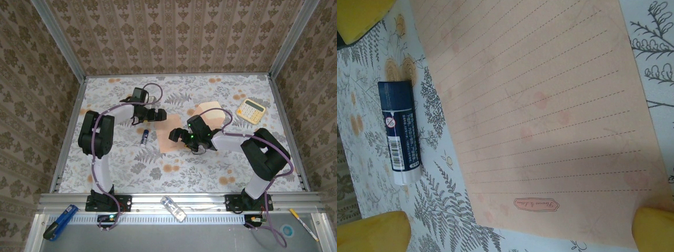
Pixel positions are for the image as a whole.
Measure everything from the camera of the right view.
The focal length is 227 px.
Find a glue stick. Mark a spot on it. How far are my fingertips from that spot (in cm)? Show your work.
Where the fingertips would meet: at (522, 221), depth ≈ 9.3 cm
Glue stick: at (399, 132), depth ≈ 20.1 cm
Forward = object depth − fingertip depth = 20.1 − 9.3 = 10.8 cm
Right of the fingertips ≈ -10.9 cm
Down from the fingertips ≈ -3.8 cm
Distance = √(forward² + right² + down²) = √(10.8² + (-10.9)² + (-3.8)²) = 15.8 cm
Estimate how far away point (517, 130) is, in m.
0.129
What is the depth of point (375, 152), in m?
0.331
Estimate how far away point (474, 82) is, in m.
0.145
